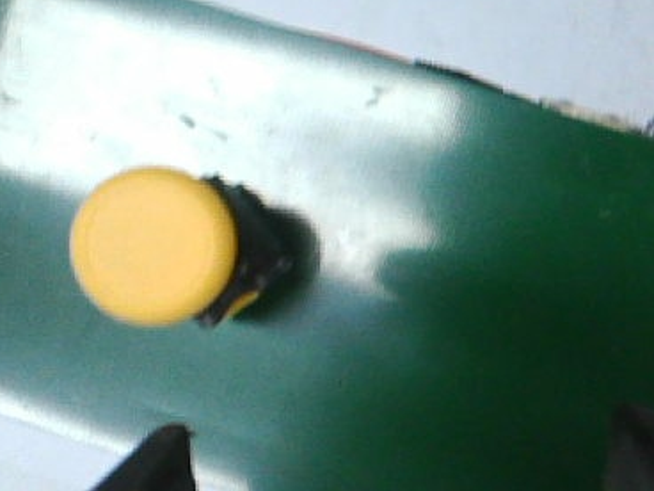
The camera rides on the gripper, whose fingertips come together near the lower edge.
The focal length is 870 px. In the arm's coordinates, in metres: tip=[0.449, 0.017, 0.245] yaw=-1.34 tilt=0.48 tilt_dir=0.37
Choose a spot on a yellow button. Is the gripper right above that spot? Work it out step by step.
Yellow button: at (155, 230)
Going straight down, the gripper lands at: (440, 407)
Offset right in the picture ~ -0.068 m
Offset up in the picture ~ 0.049 m
Picture right, in the arm's axes = (cos(yaw), sin(yaw)) = (cos(-1.34), sin(-1.34)) = (0.229, -0.973)
Picture up, in the arm's axes = (-sin(yaw), cos(yaw)) = (0.973, 0.229)
Move = offset right * picture right + offset up * picture up = -0.068 * (0.229, -0.973) + 0.049 * (0.973, 0.229) = (0.032, 0.077) m
Goal = tip + move = (0.449, 0.017) + (0.032, 0.077) = (0.481, 0.094) m
Length of the move = sqrt(0.032**2 + 0.077**2) = 0.083 m
Lined up (within 0.02 m)? 0.083 >= 0.02, so no
